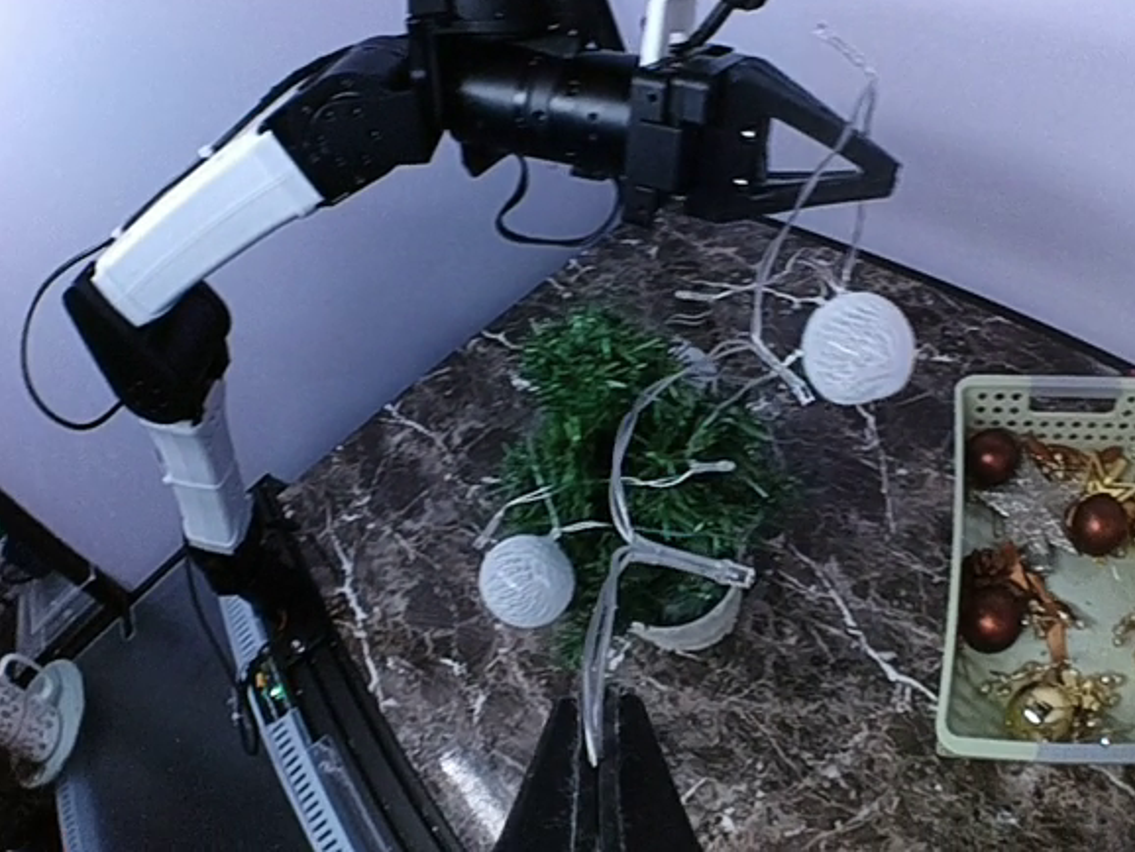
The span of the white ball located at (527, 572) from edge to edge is 50 millimeters.
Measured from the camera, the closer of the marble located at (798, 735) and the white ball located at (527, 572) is the white ball.
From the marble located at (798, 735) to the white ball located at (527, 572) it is 253 millimeters.
